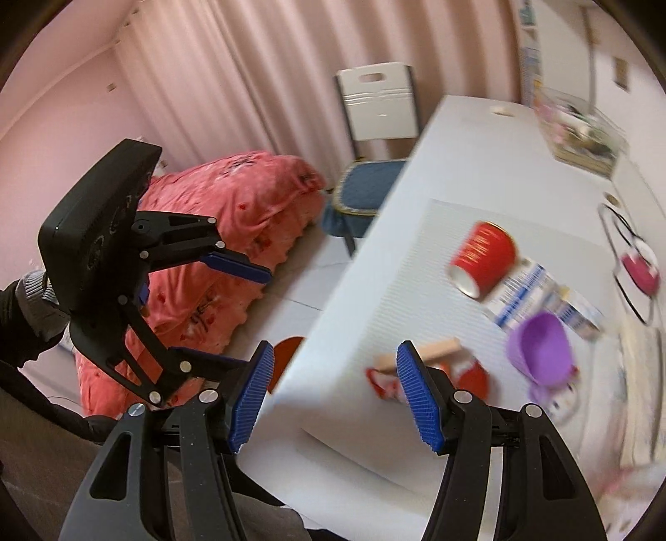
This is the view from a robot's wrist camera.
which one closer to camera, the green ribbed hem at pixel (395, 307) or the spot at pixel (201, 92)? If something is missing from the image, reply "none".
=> none
Of the spot at pixel (428, 102) and the spot at pixel (132, 217), which one is farther from the camera?
=> The spot at pixel (428, 102)
Where in the image can you see a blue-cushioned chair? If something is missing from the image, reply "none".
=> (362, 192)
What's the camera's distance to the pink quilted bed at pixel (233, 233)? Roughly is fine. Don't use digits. If something is missing from the image, reply "none".
=> One thousand fifty-one millimetres
